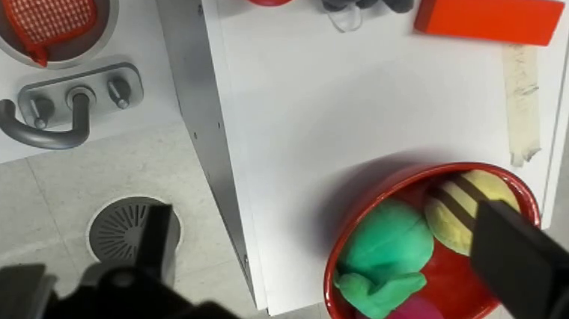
How wide does the green toy at x=388, y=248 measure?
=> 7.6 cm
From the camera, how far is the orange-red block?
=> 34.3 cm
